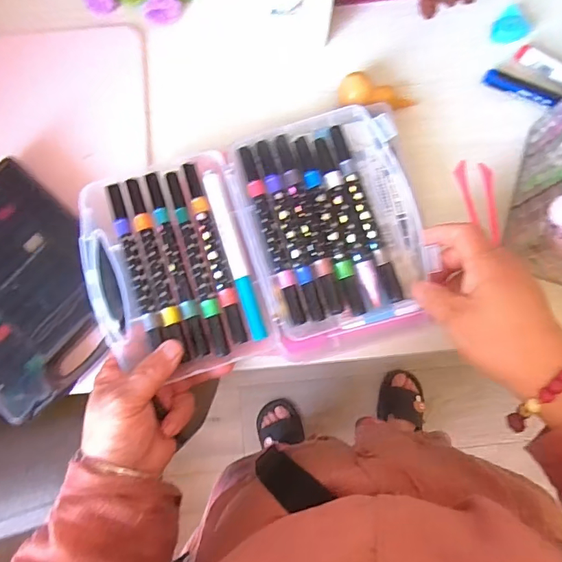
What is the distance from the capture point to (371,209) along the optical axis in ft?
1.121

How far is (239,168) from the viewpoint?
0.350 metres

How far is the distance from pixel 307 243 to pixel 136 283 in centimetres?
13.3

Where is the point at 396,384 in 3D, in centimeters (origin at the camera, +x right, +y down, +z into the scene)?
(28.2, 25.2, 108.2)

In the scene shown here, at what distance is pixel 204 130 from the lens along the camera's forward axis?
1.334 ft

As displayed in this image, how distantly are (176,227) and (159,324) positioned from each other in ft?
0.247

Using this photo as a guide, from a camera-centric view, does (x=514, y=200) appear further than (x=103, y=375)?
Yes

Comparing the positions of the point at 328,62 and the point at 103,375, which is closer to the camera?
the point at 103,375

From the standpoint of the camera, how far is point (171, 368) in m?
0.309

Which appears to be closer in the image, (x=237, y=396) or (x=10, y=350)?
(x=10, y=350)

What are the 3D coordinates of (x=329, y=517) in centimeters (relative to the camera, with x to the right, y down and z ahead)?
(2.8, 14.0, 26.3)

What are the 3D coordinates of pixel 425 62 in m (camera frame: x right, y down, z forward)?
(0.135, -0.204, 0.412)

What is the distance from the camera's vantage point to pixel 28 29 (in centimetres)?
48.3

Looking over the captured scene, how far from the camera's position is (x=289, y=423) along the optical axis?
1.043 m

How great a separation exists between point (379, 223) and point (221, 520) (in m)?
0.281

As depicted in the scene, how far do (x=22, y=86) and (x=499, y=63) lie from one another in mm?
488

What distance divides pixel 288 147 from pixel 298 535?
0.271 meters

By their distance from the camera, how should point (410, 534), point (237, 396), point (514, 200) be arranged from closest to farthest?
point (410, 534) < point (514, 200) < point (237, 396)

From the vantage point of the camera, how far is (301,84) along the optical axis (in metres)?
0.409

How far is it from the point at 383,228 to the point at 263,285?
0.103 metres

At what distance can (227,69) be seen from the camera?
1.355 feet

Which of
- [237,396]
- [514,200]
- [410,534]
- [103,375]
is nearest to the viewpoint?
[410,534]

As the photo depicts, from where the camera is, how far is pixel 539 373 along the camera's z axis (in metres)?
0.254
